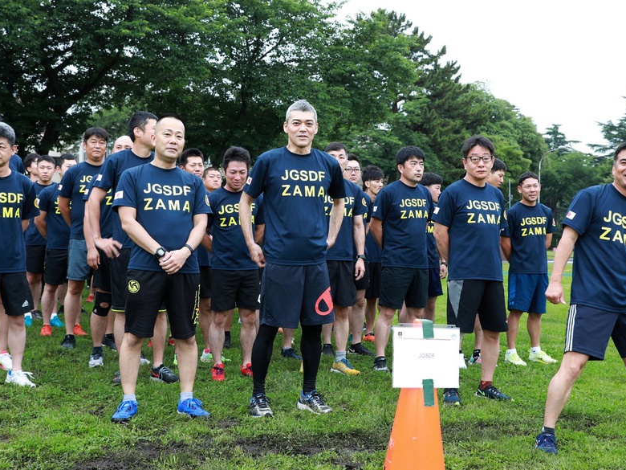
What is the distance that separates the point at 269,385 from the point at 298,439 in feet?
4.99

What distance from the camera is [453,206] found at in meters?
5.91

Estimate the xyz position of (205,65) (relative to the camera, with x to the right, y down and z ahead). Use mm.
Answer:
(-3786, -5980, 21597)

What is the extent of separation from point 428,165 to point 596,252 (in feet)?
129

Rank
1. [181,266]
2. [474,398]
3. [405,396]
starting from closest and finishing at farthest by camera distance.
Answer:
1. [405,396]
2. [181,266]
3. [474,398]

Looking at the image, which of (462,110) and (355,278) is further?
(462,110)

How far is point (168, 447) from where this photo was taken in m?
4.20

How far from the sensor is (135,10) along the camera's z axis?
19908 millimetres

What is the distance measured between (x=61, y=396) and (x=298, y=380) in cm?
222

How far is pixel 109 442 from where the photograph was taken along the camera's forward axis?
13.8 feet

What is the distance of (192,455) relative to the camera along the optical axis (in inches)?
158

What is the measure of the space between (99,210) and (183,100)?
20.0 meters

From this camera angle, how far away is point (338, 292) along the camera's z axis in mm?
7047

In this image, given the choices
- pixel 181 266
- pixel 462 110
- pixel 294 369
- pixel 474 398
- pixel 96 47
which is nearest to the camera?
pixel 181 266

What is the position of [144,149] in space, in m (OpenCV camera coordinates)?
(-1.62, -0.82, 5.85)

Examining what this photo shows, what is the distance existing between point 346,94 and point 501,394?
20.6m

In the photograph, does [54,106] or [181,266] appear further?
[54,106]

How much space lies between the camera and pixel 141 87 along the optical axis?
74.2ft

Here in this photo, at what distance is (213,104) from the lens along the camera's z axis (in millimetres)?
24840

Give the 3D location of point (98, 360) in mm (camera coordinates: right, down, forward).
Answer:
(-2283, 1331, 6468)

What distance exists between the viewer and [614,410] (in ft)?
17.9

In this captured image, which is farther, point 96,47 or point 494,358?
point 96,47

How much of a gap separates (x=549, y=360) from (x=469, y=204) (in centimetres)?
290
